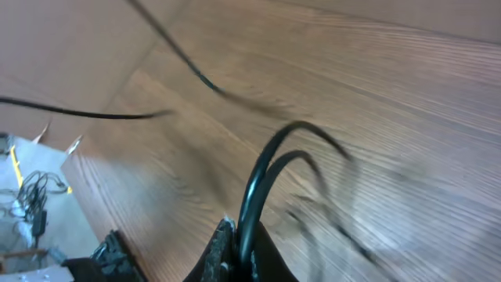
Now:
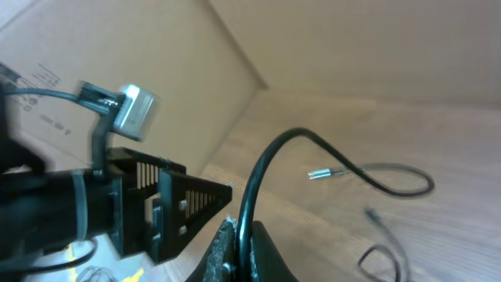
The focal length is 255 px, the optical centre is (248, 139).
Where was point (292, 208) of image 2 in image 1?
[209, 122]
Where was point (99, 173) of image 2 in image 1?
moved
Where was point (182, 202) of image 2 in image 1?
moved
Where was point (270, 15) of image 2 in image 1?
out of view
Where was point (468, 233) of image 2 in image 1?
[353, 153]
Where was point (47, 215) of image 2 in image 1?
moved
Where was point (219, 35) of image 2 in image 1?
out of view
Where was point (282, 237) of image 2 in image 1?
[196, 149]
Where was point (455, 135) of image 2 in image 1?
[374, 57]
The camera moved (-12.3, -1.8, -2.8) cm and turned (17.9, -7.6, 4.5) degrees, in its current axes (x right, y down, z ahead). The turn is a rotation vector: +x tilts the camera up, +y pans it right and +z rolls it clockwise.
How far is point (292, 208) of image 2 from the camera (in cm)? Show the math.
In image 1: (209, 122)
Lens distortion: small
With the camera's turn undone = (209, 122) rotated by (-17.9, 7.6, -4.5) degrees = (245, 205)
Disparity in x = 245 - 292 = -47 px
Pixels from centre = 245 - 248 = -3 px
Depth = (focal length * move right - pixels from centre * move ahead) / disparity = (255 * (-12.3) - (-3) * (-2.8)) / (-47) = (-3136.5 - 8.4) / (-47) = -3144.9 / (-47) = 66.9 cm
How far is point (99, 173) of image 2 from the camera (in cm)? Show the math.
In image 1: it moved, so can't triangulate
Depth by eye: about 20.1 cm
